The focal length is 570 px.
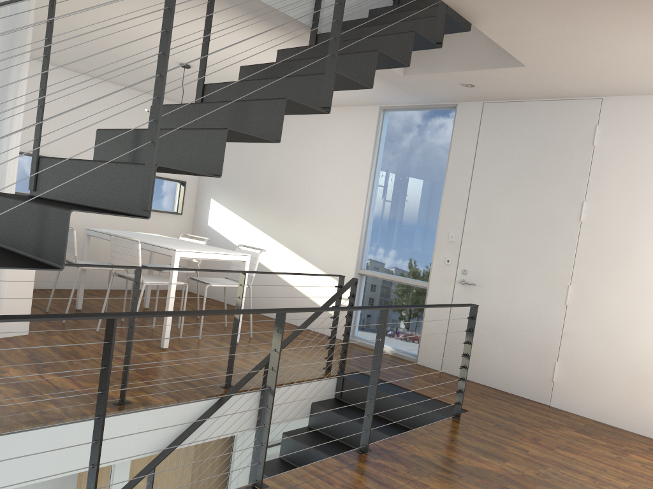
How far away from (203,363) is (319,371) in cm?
82

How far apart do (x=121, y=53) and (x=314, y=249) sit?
2.42 metres

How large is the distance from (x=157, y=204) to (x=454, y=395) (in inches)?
167

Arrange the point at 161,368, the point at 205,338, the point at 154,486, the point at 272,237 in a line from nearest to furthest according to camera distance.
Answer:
the point at 161,368 < the point at 154,486 < the point at 205,338 < the point at 272,237

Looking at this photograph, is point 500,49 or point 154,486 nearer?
point 500,49

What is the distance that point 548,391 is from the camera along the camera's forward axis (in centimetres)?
404

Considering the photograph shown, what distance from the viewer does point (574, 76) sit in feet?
11.7

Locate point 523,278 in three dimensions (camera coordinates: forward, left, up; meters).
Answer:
(4.20, -1.46, -0.14)

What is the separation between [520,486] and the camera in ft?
8.44

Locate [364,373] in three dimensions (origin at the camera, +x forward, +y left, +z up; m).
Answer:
(4.20, -0.28, -0.85)

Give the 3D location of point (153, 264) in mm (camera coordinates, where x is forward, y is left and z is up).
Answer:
(5315, 1628, -50)

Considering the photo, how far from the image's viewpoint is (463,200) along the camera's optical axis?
4.55 meters

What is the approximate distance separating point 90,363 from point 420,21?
2748mm

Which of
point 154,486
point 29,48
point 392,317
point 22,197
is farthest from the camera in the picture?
point 392,317

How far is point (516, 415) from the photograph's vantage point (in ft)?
12.1

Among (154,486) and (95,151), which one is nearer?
(95,151)

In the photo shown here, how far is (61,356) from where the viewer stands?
11.6ft

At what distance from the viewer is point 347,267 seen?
531 cm

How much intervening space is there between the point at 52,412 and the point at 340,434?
1785mm

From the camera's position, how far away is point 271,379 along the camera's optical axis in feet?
7.14

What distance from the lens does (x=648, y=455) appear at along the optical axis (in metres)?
3.26

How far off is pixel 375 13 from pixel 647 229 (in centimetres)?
226

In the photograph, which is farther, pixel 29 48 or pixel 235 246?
pixel 235 246
